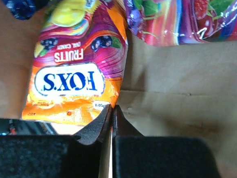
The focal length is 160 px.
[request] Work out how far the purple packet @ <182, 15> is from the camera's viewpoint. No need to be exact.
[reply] From the lens, the purple packet @ <182, 15> is about 11 centimetres away.
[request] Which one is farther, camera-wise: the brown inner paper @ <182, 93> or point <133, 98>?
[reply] Seen from the camera, of the brown inner paper @ <182, 93> and point <133, 98> the further one is point <133, 98>.
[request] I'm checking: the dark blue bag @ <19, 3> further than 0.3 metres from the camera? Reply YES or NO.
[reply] NO.
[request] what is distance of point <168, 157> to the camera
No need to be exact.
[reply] Looking through the camera, point <168, 157> is about 3 centimetres away.
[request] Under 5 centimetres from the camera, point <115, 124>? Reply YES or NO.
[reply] NO.
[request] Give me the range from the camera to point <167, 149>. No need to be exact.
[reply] The estimated depth of point <167, 149> from the camera is 3 centimetres.
